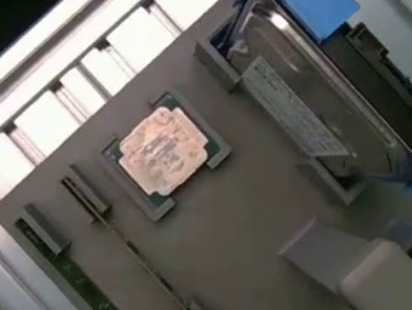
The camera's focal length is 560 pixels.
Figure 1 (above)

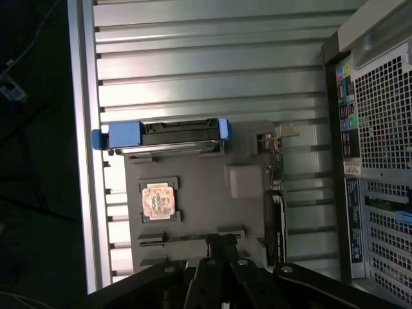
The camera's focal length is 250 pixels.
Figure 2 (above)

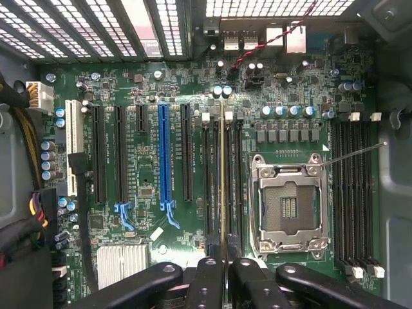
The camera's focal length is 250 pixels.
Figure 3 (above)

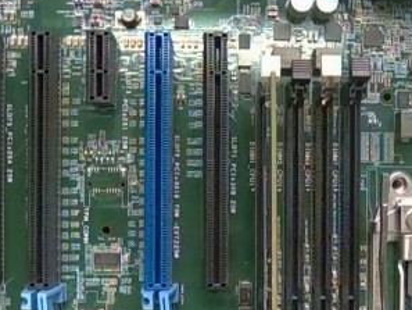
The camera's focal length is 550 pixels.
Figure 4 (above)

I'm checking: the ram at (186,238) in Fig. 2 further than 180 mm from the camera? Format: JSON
{"answer": true}

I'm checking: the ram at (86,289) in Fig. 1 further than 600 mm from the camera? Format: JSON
{"answer": false}

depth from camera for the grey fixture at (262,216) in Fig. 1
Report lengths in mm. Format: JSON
{"answer_mm": 353}

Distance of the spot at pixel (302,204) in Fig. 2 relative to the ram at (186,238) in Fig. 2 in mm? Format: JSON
{"answer_mm": 175}

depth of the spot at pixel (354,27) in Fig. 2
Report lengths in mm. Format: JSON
{"answer_mm": 283}

